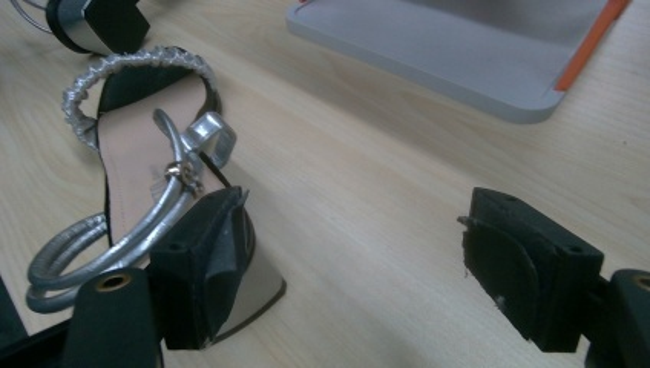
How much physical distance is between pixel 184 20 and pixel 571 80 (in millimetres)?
344

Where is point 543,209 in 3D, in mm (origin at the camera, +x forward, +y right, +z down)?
(179, 119, 13)

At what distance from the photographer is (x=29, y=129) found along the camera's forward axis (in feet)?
0.842

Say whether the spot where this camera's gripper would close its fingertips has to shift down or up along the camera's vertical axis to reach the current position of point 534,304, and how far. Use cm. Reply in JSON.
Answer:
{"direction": "down", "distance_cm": 1.7}

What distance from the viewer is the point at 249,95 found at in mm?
257

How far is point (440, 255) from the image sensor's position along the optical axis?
0.551 ft

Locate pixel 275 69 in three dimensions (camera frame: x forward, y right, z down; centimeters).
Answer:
(27.5, -4.0, -9.5)

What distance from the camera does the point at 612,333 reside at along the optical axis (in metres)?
0.060

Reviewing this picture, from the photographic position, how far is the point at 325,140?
222 millimetres

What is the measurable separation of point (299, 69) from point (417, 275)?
18.9cm

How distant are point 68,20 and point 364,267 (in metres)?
0.303

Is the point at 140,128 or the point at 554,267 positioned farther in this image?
the point at 140,128

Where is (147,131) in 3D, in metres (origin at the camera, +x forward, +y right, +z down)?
(0.210, -0.111, -0.034)

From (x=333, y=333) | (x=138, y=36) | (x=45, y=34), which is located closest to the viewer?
(x=333, y=333)

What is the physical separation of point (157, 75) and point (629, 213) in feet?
0.996

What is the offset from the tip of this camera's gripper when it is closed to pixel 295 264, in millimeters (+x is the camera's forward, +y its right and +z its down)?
(59, -24, 33)

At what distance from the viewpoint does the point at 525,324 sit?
2.88 inches

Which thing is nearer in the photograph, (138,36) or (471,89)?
(471,89)

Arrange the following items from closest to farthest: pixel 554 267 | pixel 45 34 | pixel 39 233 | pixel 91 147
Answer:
pixel 554 267 → pixel 39 233 → pixel 91 147 → pixel 45 34

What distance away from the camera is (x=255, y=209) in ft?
0.635

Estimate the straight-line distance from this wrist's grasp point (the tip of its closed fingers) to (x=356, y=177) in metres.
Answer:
0.091

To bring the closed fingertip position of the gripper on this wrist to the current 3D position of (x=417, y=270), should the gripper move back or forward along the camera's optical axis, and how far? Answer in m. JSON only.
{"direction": "forward", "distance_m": 0.052}

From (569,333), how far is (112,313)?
8.8cm

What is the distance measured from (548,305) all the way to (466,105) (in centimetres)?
19.0

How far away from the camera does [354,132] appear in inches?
8.83

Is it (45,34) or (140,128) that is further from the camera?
(45,34)

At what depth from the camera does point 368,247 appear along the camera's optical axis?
0.174m
